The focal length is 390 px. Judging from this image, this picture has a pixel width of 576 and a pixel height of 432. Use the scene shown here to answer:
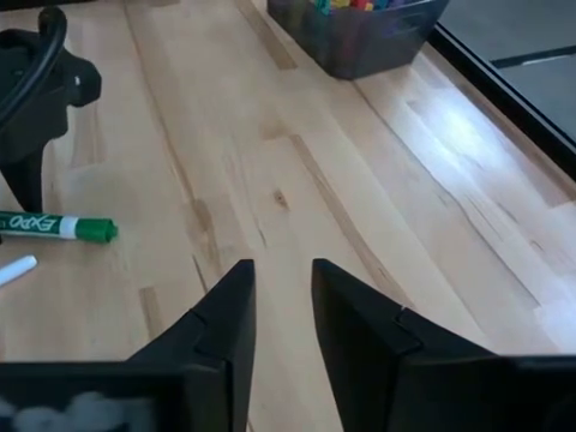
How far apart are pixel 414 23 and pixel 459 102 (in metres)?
0.097

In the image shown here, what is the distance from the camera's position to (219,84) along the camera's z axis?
1.331ft

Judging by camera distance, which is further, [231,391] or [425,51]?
[425,51]

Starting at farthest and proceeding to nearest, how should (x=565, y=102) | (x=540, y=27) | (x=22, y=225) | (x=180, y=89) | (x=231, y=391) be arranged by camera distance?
1. (x=540, y=27)
2. (x=565, y=102)
3. (x=180, y=89)
4. (x=22, y=225)
5. (x=231, y=391)

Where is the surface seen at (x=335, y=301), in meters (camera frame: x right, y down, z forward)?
(0.010, 0.019, 0.086)

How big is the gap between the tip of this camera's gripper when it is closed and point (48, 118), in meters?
0.194

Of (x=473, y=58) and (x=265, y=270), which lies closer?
(x=265, y=270)

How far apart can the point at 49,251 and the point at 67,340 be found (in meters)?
0.072

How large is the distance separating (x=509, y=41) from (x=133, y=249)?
8.384 ft

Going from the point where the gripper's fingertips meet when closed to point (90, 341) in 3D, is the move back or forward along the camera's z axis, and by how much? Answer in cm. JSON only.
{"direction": "forward", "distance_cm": 13.2}

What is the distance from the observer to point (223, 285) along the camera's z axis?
87 millimetres

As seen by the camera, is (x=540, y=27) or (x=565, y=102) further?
(x=540, y=27)

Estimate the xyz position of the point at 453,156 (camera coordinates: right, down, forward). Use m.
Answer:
(0.157, -0.057, 0.387)

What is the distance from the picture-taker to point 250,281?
90mm

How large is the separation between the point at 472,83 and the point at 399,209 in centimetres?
22.2

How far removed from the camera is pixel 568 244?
1.128 feet

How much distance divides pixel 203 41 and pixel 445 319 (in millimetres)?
384

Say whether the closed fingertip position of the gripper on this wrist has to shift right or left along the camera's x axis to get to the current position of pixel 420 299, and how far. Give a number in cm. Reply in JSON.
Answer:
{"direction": "right", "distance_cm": 9.5}

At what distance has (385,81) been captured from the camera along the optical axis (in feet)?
1.460

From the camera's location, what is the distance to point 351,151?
1.222ft

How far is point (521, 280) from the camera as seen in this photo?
0.316 metres

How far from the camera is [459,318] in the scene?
0.952ft

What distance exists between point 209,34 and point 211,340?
1.540ft

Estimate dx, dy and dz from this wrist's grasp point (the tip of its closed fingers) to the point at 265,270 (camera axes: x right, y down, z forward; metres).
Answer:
(-0.018, 0.023, 0.180)

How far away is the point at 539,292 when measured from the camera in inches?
12.31

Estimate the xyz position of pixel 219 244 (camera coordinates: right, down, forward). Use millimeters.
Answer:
(-54, 22, 297)

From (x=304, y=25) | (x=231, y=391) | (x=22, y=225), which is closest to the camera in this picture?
(x=231, y=391)
